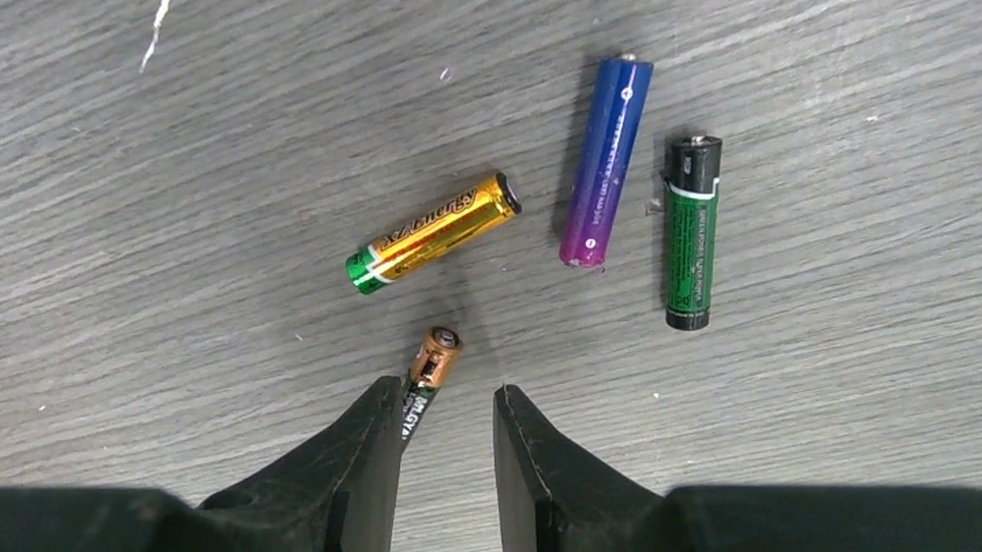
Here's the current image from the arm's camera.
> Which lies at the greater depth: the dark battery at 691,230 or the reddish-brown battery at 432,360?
The reddish-brown battery
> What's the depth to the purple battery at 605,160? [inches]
About 4.7 inches
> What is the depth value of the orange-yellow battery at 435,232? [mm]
About 132 millimetres
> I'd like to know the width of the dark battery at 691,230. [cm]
About 1.0 centimetres
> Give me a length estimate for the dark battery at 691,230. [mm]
About 43 millimetres
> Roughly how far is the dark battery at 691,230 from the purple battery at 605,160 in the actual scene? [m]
About 0.024 metres
